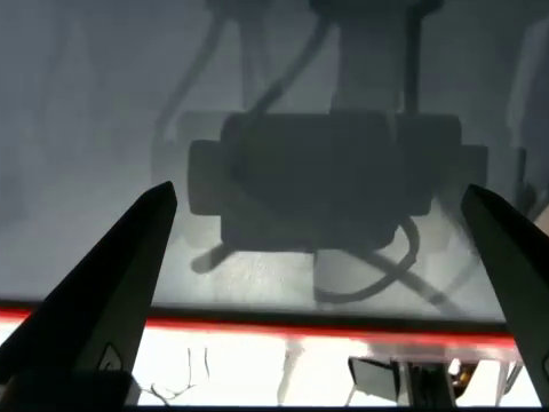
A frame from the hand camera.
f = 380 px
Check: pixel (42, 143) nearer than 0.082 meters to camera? no
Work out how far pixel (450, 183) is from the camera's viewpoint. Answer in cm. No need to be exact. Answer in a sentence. The distance from the camera to pixel (450, 183) is 14 centimeters.
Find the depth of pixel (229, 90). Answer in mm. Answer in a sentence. Looking through the camera, pixel (229, 90) is about 143 millimeters away.
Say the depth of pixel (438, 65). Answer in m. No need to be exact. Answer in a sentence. From where the picture was taken, pixel (438, 65) is about 0.14 meters away.
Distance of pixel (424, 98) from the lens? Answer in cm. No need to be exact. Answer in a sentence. The z-distance from the camera to pixel (424, 98) is 14 centimeters.
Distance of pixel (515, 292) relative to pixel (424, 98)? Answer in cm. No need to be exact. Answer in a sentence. Pixel (424, 98) and pixel (515, 292) are 8 centimeters apart.
